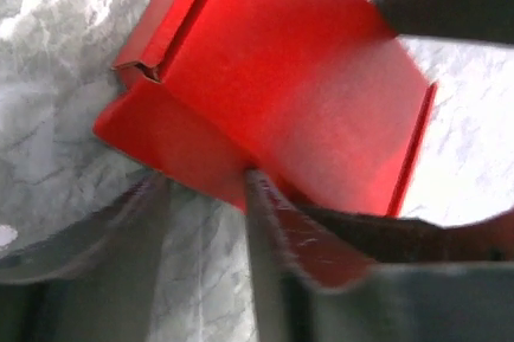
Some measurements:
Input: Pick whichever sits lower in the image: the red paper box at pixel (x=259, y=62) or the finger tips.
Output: the finger tips
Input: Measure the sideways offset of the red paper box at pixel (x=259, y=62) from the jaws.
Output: right: 1.8cm
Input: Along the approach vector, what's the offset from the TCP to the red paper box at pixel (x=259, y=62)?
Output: 2.5cm
